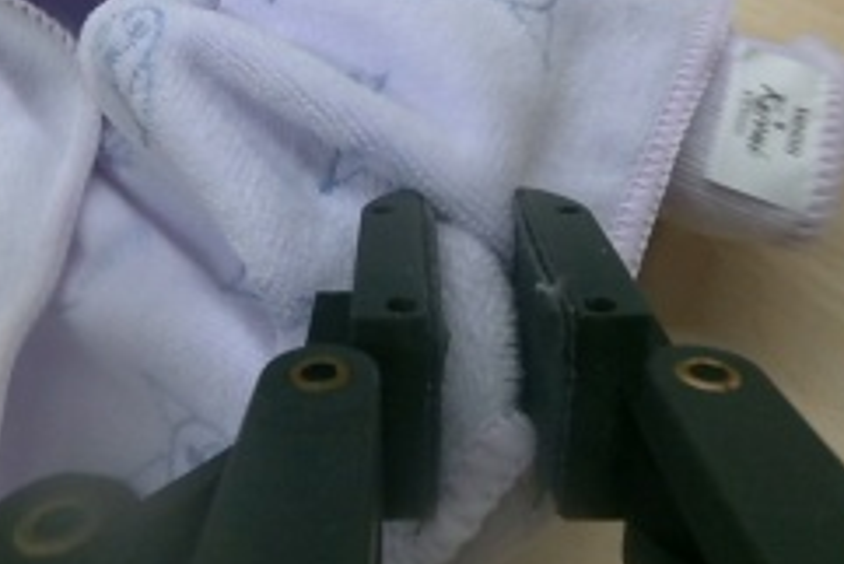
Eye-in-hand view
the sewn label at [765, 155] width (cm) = 2
